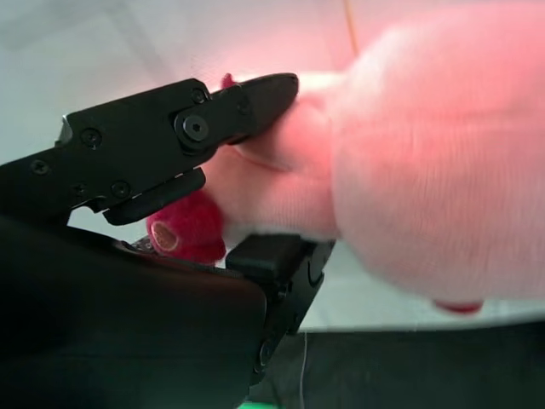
(1) Depth reading at the pink plush doll at (425,154) (centimeters)? Roughly is fine.
Solution: About 8 cm
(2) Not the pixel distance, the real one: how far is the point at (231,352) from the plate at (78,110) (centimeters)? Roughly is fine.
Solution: I don't see a plate.
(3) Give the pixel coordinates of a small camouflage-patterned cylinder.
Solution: I don't see the small camouflage-patterned cylinder anywhere in the frame.
